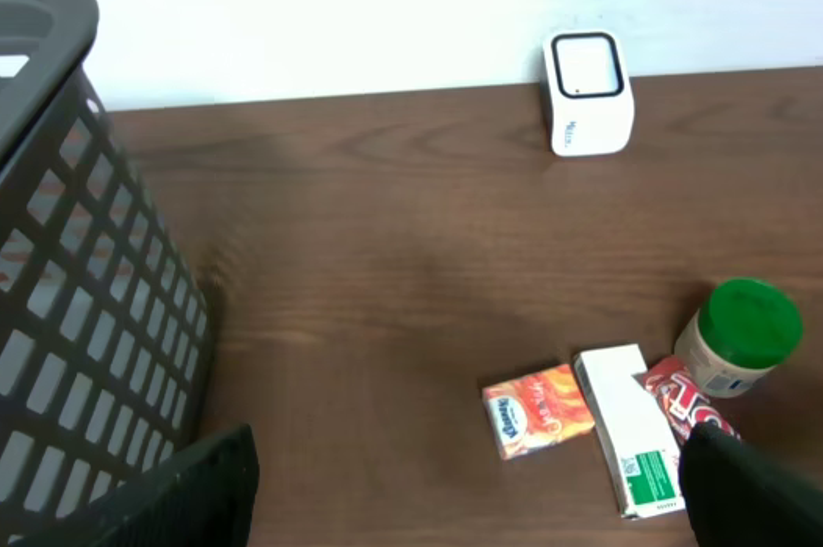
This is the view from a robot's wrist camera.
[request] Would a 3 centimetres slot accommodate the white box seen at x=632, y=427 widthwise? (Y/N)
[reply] N.
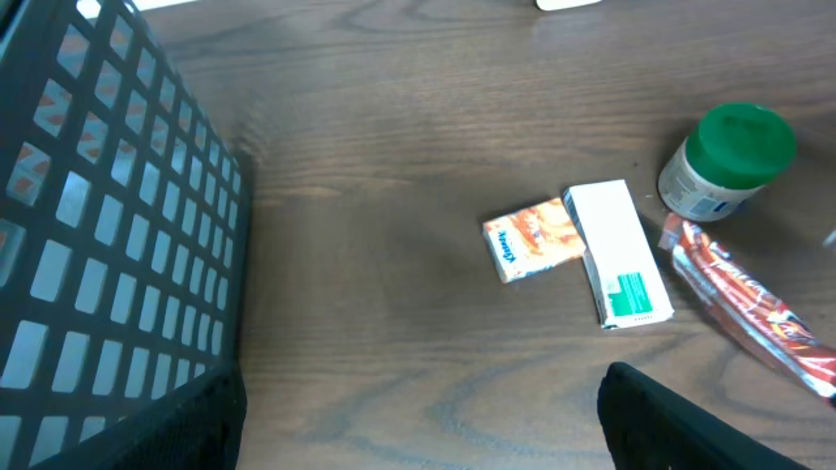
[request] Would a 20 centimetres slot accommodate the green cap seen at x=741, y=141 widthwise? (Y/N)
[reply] Y.
